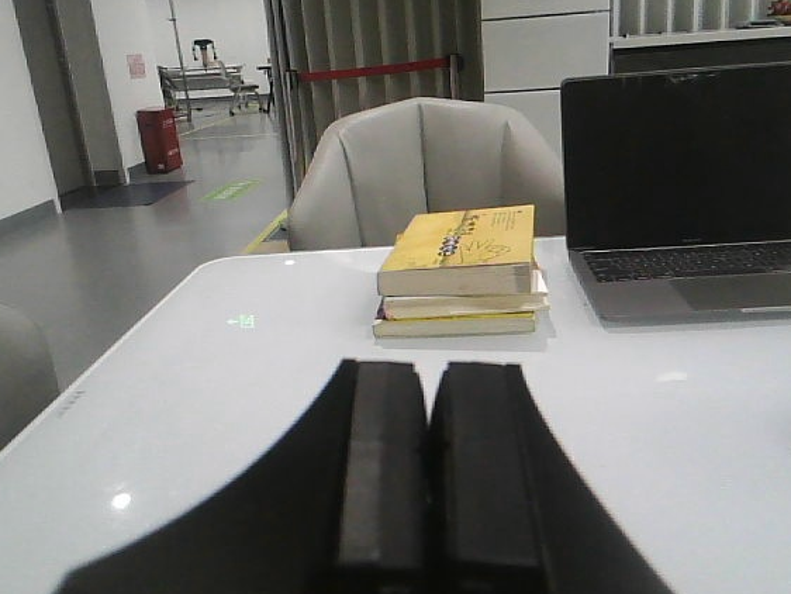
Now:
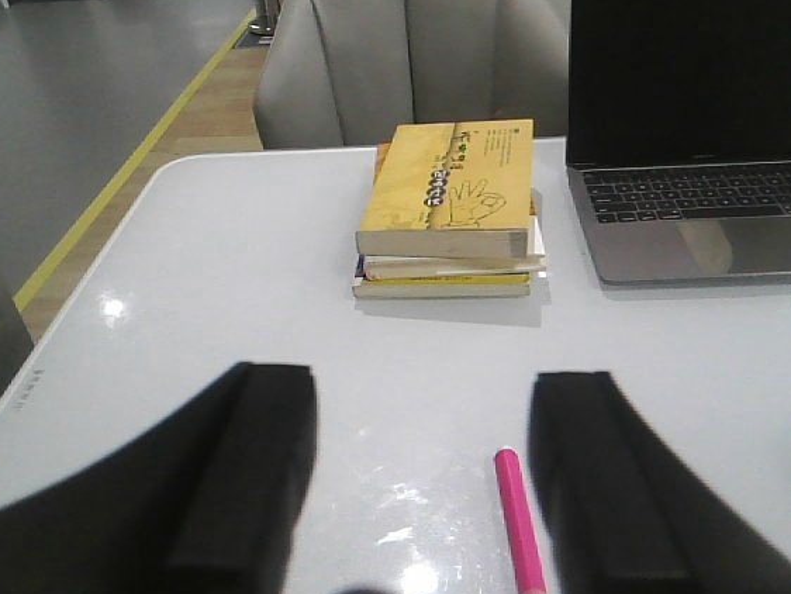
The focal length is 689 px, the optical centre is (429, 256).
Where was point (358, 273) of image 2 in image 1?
[378, 316]
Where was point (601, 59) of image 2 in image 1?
[591, 155]
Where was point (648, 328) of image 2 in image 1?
[647, 349]
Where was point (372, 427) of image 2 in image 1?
hidden
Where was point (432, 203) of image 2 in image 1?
[445, 254]
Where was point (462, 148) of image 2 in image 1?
[471, 223]
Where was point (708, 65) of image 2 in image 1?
[685, 158]
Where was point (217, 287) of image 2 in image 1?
[248, 335]
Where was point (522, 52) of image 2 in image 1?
[526, 183]
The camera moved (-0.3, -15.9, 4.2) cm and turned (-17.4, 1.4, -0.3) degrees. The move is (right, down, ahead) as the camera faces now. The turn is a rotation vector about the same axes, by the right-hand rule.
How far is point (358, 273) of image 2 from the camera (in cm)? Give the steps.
In image 1: (378, 316)
Lens distortion: small
With the camera's turn undone = (378, 316) rotated by (17.4, -1.4, 0.3) degrees = (360, 104)
Parallax in y = 104 − 273 = -169 px
Pixels from centre = 104 − 256 = -152 px
Depth = (focal length × move down − pixels from centre × move ahead) / parallax = (689 × (-15.9) − (-152) × 4.2) / (-169) = (-10955.1 − (-638.4)) / (-169) = -10316.7 / (-169) = 61.0 cm
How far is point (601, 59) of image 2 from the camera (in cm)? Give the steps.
In image 1: (591, 155)
Lens distortion: small
With the camera's turn undone = (591, 155) rotated by (17.4, -1.4, 0.3) degrees = (589, -74)
Parallax in y = -74 − 59 = -133 px
Pixels from centre = -74 − 256 = -330 px
Depth = (focal length × move down − pixels from centre × move ahead) / parallax = (689 × (-15.9) − (-330) × 4.2) / (-133) = (-10955.1 − (-1386)) / (-133) = -9569.1 / (-133) = 71.9 cm
